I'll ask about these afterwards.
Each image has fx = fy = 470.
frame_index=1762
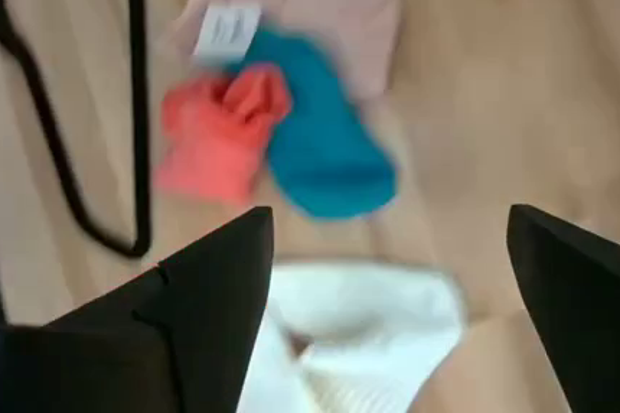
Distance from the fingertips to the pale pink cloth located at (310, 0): 248 millimeters.
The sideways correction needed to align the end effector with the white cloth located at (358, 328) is 11 millimeters left.
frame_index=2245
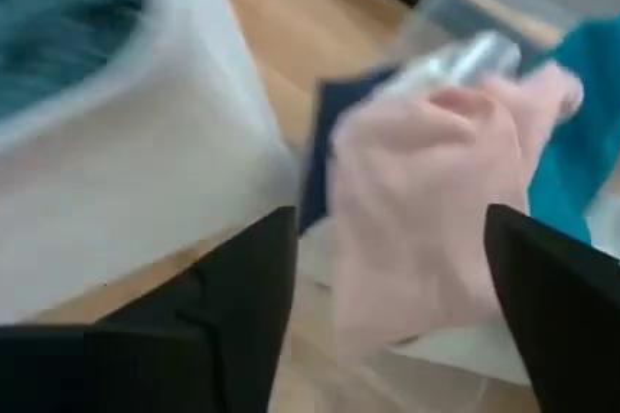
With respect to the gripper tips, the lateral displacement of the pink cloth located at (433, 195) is 17 millimeters right.
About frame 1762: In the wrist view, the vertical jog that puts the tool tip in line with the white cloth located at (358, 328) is 162 millimeters down.
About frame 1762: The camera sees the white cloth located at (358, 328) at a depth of 311 millimeters.
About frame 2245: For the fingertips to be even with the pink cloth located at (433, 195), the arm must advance 62 millimeters.
